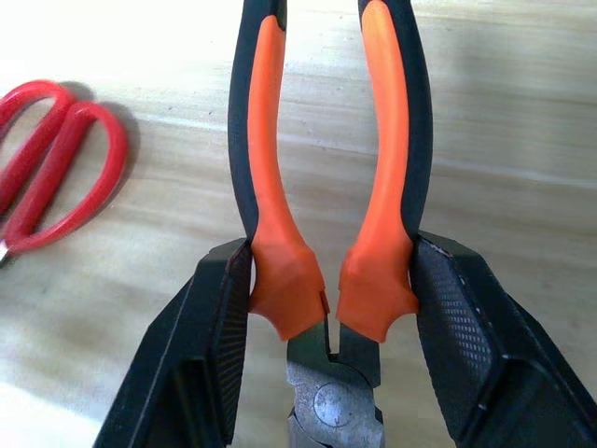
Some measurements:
how far away is the orange-and-black-handled pliers at x=389, y=187 from the spot at x=273, y=38
A: 2.2 centimetres
B: 4.8 centimetres
C: 1.1 centimetres

B

What depth does the camera see the orange-and-black-handled pliers at x=389, y=187 at?
A: 13.8 centimetres
B: 5.2 centimetres
C: 8.5 centimetres

C

Going by depth from the camera, is the spot at x=265, y=19 the nearer one relative to the spot at x=31, y=199?
A: No
B: Yes

B

Can you tell how far the spot at x=273, y=38 is from the camera?
A: 4.4 centimetres
B: 19.2 centimetres
C: 2.1 centimetres
D: 9.2 centimetres

D

What is the distance between the camera and the spot at x=202, y=69?
A: 6.8 centimetres
B: 11.3 centimetres
C: 4.1 centimetres
D: 18.7 centimetres

D

